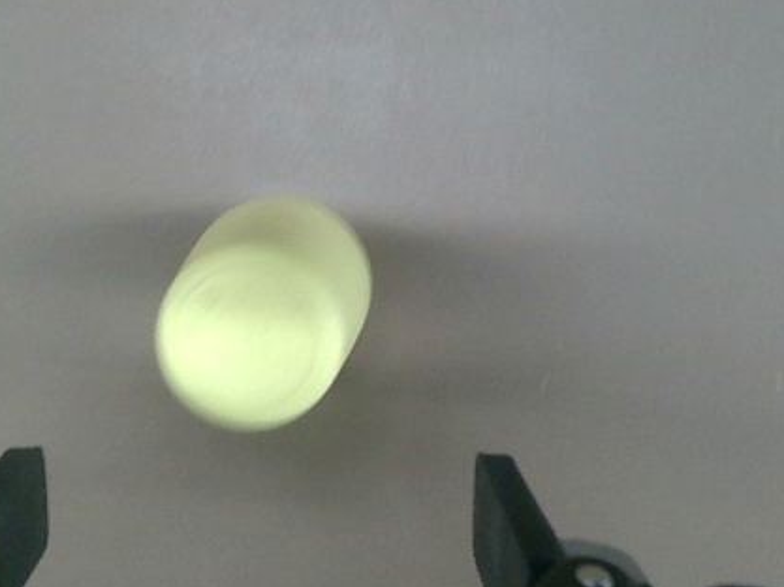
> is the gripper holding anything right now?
no, it's not holding anything
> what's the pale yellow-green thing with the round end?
it looks like a small plastic cup, probably upside down.
> Does the small yellow plastic cup near (x=266, y=311) surpass 34 mm in width?
Yes.
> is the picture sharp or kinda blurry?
a bit blurry and soft
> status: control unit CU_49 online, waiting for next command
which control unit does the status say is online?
CU_49
